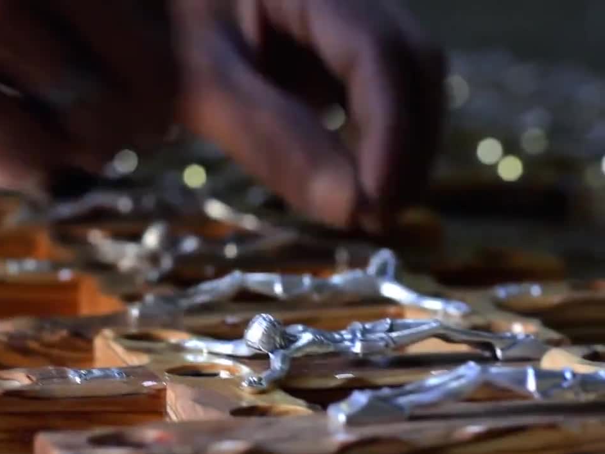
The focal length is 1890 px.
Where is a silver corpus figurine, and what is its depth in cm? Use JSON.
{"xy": [353, 344], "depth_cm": 44.7}
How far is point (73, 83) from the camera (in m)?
0.53
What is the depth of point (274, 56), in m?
0.62
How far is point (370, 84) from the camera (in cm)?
57.1
